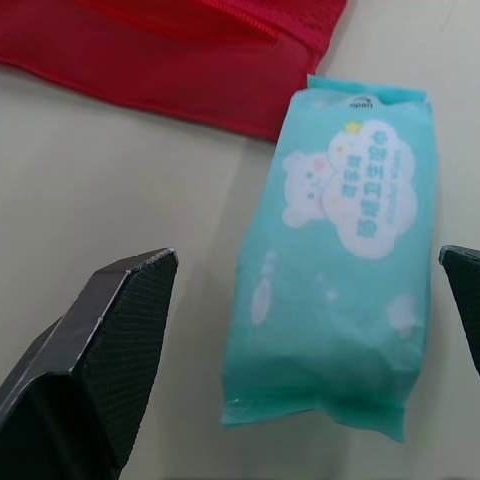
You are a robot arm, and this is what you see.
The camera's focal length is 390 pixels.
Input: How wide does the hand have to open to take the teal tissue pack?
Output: Roughly 4.8 cm
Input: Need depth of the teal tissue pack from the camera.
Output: Roughly 9.5 cm
